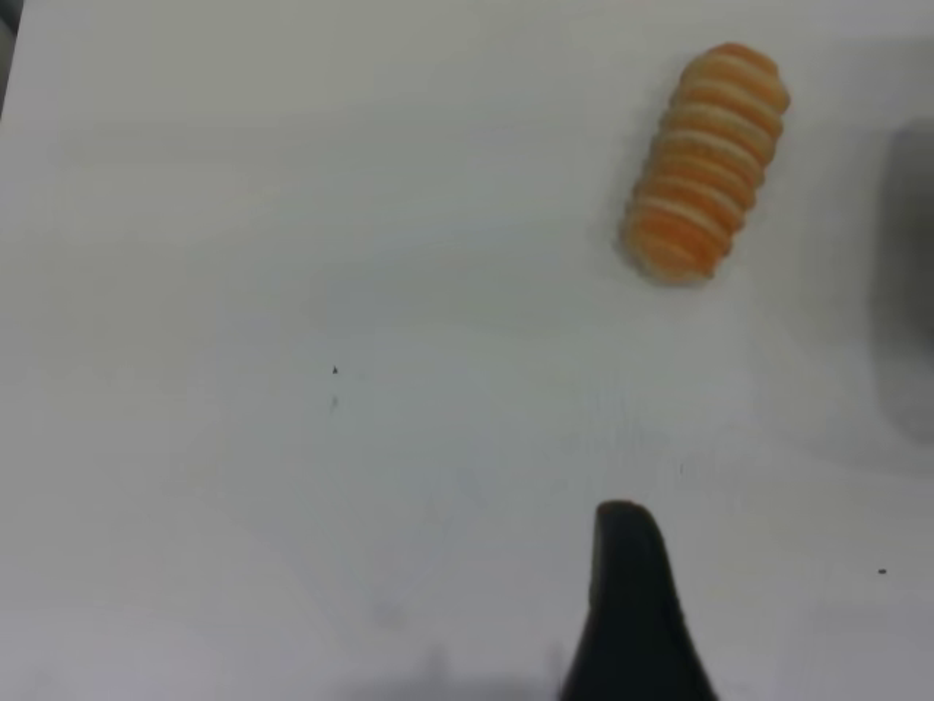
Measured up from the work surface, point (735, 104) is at 1.5 inches.
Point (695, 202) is 1.6 inches above the work surface.
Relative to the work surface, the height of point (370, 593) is 0.0 inches.
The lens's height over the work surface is 18.2 inches.
